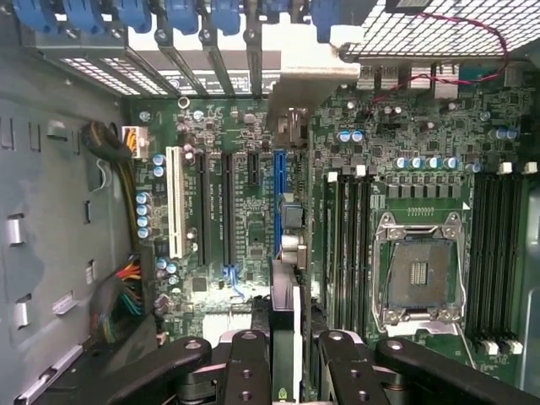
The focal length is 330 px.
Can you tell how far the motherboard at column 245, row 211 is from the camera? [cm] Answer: 26.8 centimeters.
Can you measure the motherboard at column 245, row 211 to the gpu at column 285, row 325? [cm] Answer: 15.2 centimeters.
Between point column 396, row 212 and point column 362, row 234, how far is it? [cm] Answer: 3.4 centimeters.
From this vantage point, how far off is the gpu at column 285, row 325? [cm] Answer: 12.4 centimeters.
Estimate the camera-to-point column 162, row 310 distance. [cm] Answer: 26.9 centimeters.
